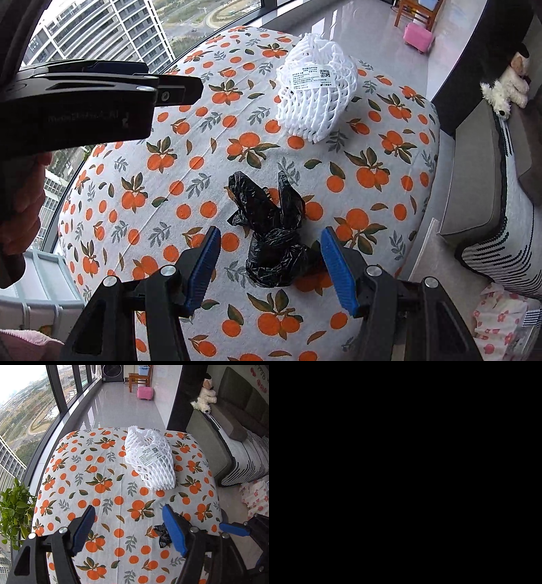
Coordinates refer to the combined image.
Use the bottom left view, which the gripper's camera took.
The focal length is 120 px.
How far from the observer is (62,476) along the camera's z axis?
276 mm

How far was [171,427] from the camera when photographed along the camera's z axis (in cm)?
130.2

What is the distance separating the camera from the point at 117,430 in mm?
375

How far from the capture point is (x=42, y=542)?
2.26 inches

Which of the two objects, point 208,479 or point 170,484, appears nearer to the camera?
point 170,484

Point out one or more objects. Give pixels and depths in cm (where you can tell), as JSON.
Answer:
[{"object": "striped cover", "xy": [242, 448]}, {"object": "pink stool", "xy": [145, 393], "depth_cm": 171.1}, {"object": "label", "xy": [150, 460], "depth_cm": 26.9}, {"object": "bag", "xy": [163, 535], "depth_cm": 21.2}, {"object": "potted green plant", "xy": [16, 511]}]

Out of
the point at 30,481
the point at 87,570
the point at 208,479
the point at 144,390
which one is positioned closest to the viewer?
the point at 87,570

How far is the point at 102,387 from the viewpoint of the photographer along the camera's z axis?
2.306 m

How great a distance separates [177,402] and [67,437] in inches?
44.26

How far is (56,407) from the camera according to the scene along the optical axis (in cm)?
112.3

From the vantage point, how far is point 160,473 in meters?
0.255

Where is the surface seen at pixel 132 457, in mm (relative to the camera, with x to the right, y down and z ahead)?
(-5, -40, 276)

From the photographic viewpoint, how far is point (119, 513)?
24.0 cm

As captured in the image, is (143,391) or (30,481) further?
(143,391)

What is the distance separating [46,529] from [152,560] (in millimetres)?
256

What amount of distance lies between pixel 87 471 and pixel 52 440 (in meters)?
1.062

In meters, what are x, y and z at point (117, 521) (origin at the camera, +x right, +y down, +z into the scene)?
(-0.035, 0.099, 0.231)

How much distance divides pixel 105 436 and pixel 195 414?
1.144 metres
